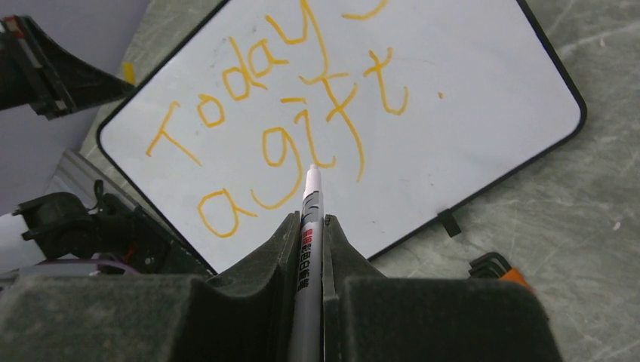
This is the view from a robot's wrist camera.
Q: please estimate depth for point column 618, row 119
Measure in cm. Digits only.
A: 31.7
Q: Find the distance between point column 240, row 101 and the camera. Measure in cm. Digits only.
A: 32.8
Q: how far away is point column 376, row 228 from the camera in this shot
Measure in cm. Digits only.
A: 35.3
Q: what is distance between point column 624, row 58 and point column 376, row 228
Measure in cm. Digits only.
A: 30.0
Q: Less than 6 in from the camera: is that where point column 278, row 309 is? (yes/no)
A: Yes
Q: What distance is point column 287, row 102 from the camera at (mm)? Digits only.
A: 323
